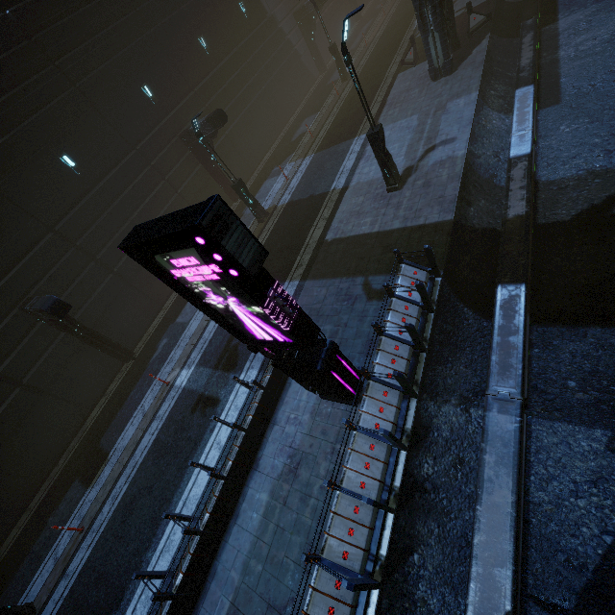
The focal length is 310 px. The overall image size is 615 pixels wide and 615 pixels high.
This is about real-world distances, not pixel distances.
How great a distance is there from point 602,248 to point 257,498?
11.1 m

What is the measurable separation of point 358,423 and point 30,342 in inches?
553

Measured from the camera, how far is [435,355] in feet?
25.9

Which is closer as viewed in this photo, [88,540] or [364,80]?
[88,540]

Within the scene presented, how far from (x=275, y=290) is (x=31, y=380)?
13.9m

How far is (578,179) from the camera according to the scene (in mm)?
9625

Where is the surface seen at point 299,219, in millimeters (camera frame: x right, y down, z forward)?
(-400, -4305, 15055)

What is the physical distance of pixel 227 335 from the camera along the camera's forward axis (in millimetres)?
12547

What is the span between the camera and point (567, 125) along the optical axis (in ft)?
36.6

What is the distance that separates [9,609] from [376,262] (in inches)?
602

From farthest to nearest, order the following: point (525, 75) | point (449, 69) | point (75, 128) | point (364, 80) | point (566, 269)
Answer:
1. point (364, 80)
2. point (449, 69)
3. point (75, 128)
4. point (525, 75)
5. point (566, 269)

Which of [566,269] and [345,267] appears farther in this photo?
[345,267]

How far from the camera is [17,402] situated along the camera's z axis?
492 inches

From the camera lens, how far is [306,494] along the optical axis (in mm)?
7242

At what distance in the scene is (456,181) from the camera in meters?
10.8

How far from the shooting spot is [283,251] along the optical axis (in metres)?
14.1

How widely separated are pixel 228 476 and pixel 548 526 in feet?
22.4

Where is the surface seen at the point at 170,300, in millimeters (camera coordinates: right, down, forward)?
(-7709, -406, 17312)

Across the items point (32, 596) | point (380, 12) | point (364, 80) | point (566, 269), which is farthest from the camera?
point (380, 12)

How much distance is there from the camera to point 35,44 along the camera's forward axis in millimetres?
13039

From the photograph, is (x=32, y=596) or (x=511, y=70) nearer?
(x=32, y=596)

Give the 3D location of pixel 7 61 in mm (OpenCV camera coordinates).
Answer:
(-11932, -9756, 12219)

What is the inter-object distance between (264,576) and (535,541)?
546cm
